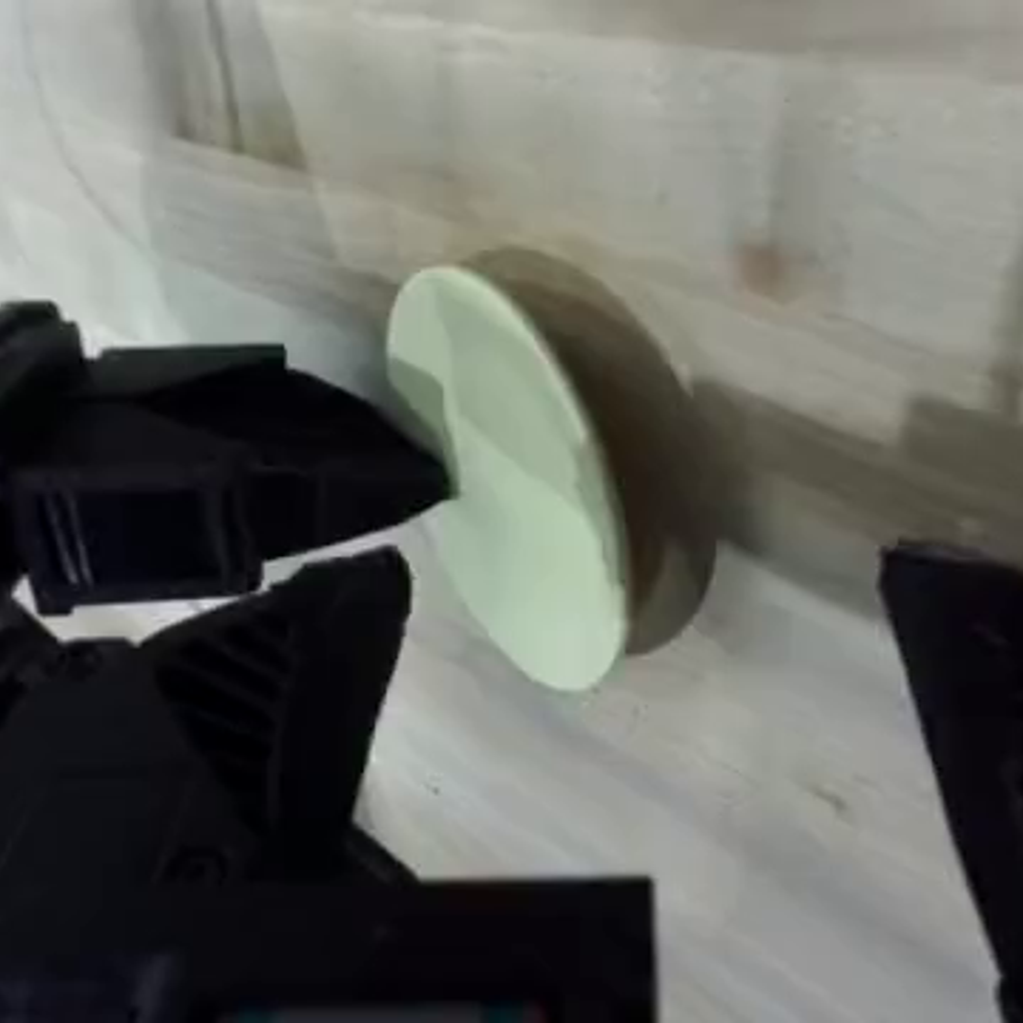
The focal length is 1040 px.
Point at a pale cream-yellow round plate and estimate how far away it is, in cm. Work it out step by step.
Pixel: (527, 529)
Edges: (459, 267), (564, 689)
Size in the image = sqrt((564 - 459)**2 + (689 - 267)**2) = 435 px
Actual size ~ 11.1 cm
Distance = focal length * actual size / size in the image = 1040 * 11.1 / 435 = 26.5 cm
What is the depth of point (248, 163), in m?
0.33
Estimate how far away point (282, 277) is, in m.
0.34
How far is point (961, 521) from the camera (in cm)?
20.1
